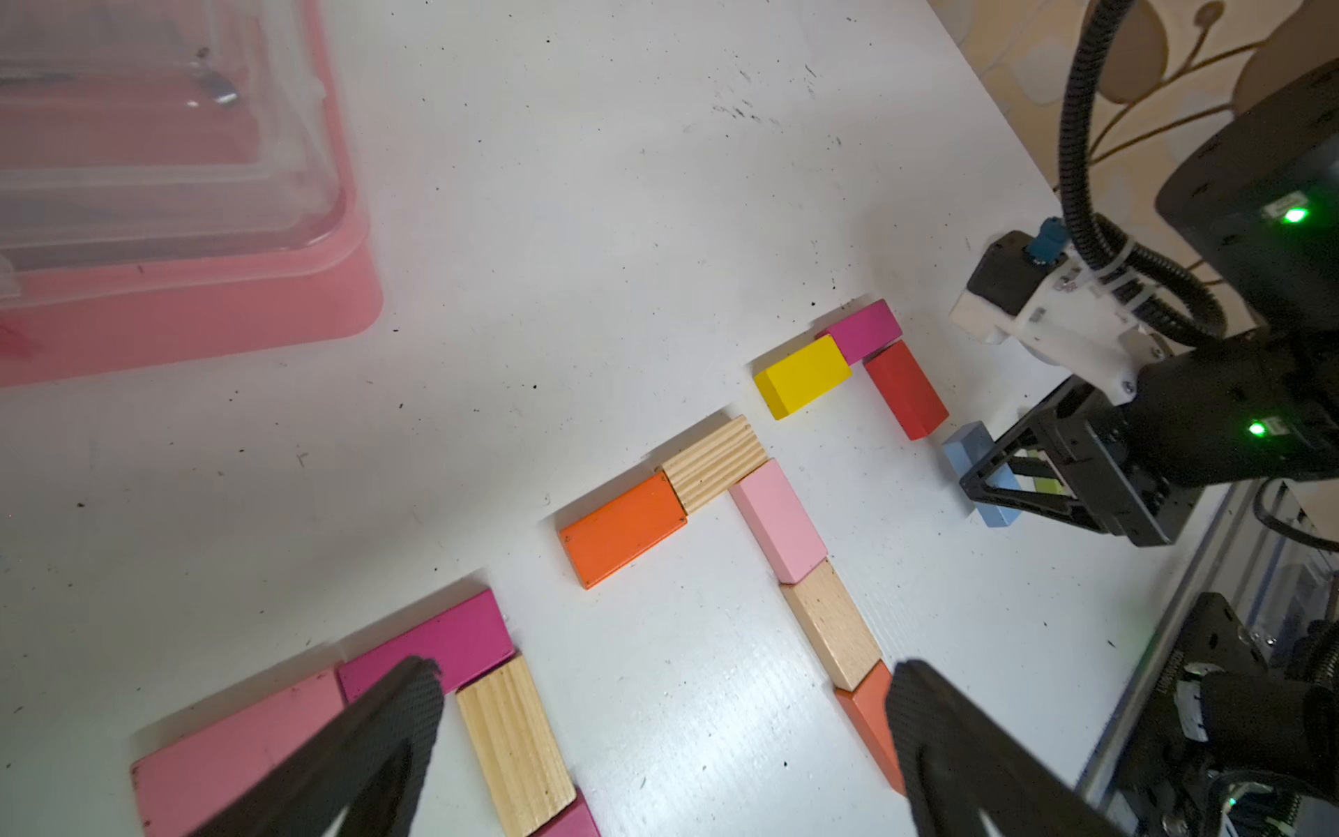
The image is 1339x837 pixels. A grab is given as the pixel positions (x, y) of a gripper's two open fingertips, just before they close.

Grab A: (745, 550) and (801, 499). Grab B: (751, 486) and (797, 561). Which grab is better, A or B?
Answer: A

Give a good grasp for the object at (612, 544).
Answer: [[712, 532], [824, 506]]

